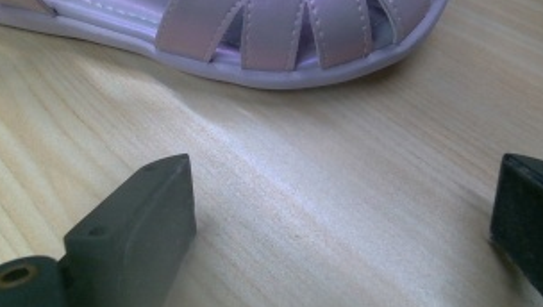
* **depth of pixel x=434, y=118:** 5 inches.
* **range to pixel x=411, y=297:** 4 inches.
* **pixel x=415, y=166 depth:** 4 inches.
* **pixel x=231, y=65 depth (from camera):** 5 inches.
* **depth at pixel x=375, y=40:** 4 inches.
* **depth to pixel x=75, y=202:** 4 inches.
